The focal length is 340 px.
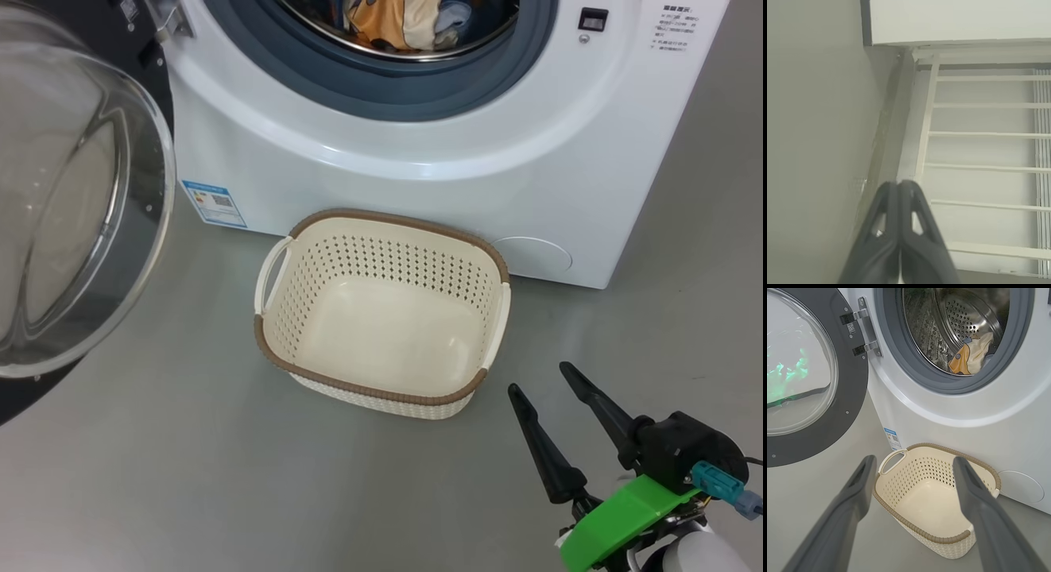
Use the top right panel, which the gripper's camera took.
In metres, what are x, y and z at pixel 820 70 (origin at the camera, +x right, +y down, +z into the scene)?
(-0.284, -0.230, 1.064)

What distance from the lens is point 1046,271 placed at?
1.267 meters

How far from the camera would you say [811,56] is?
1.007 m

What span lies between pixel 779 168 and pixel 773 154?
0.047m

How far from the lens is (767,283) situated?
32.43 inches

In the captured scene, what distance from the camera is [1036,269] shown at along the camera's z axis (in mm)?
1283

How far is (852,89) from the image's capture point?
4.220 ft

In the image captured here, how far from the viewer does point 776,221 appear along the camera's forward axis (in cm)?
85.4

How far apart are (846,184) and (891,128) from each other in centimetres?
36.7

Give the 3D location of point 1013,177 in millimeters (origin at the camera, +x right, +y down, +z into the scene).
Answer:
(447, 152, 1426)

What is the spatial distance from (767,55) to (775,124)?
0.173 m

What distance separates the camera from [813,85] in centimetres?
102.3

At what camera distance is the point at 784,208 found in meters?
0.885

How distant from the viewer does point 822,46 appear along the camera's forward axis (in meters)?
1.072

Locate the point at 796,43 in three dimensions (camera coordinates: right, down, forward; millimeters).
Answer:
(-319, -278, 929)

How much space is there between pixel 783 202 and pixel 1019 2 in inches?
39.94
